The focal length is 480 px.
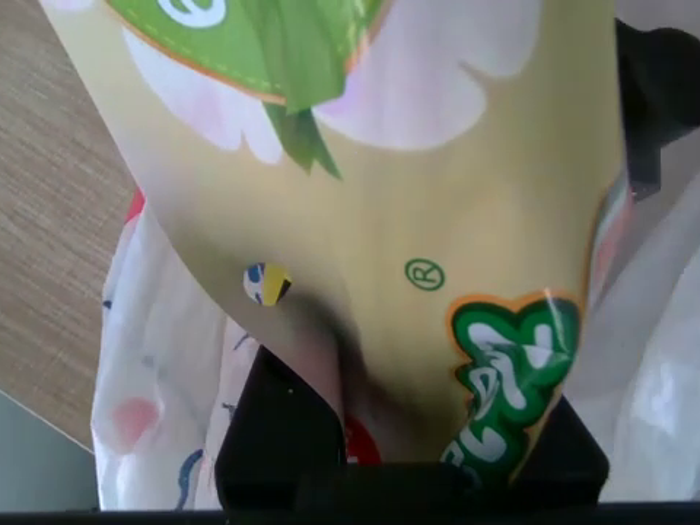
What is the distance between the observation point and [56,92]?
0.230 metres

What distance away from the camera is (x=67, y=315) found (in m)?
0.212

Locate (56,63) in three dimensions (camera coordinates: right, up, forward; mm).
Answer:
(-151, 102, 232)

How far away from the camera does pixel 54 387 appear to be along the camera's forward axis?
0.207 metres

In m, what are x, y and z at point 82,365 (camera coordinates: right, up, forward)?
(-0.122, -0.047, 0.209)

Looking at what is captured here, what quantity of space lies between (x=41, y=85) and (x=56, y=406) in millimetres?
158

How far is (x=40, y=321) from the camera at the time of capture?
210mm

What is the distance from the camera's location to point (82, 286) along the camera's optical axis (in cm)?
21.4

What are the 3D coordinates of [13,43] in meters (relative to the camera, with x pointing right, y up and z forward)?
(-0.173, 0.113, 0.233)

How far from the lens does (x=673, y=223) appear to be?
243 mm

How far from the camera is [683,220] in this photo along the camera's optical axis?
0.242 m

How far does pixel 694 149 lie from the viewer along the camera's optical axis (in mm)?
252

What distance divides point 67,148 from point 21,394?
0.118 metres

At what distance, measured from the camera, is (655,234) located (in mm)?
243
